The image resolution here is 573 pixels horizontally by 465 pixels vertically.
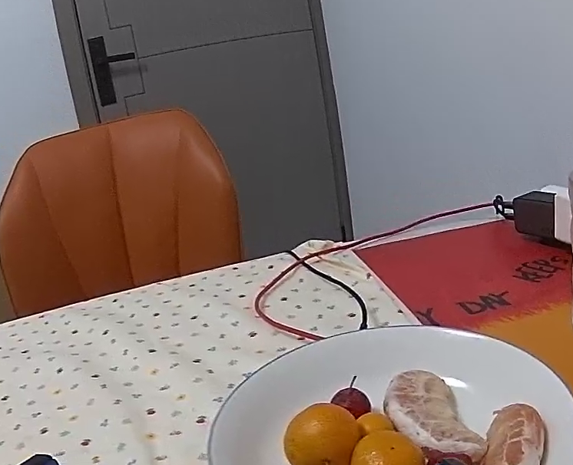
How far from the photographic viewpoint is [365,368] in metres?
0.379

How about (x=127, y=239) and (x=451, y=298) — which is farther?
(x=127, y=239)

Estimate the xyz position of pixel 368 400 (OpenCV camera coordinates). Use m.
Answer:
(0.052, 0.105, 0.348)

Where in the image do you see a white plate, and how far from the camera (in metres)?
(518, 358), 0.336 metres

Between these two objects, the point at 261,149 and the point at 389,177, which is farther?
the point at 261,149

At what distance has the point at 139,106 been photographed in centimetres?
189.6

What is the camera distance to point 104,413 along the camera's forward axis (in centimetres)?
40.4

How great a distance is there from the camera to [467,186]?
1.309 m

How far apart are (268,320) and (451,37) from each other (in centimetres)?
97.3

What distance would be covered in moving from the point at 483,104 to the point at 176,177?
25.83 inches

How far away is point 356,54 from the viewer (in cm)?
176.6

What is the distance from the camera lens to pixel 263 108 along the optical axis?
2.016m

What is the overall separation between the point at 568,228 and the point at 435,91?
0.872 meters

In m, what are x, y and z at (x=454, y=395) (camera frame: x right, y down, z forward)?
(0.110, 0.102, 0.348)

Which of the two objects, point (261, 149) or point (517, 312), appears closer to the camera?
point (517, 312)

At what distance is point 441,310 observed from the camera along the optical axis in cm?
49.6

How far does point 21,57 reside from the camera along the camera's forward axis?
1751 millimetres

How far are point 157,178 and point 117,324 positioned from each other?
1.889 ft
